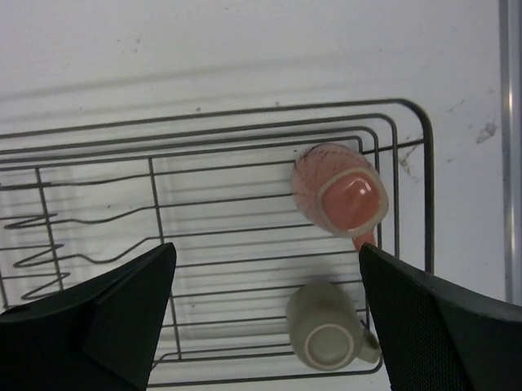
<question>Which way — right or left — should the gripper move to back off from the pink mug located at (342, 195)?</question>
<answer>left</answer>
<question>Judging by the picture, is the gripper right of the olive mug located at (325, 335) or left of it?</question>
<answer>left</answer>
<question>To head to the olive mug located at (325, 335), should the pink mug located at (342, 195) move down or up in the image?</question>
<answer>down</answer>
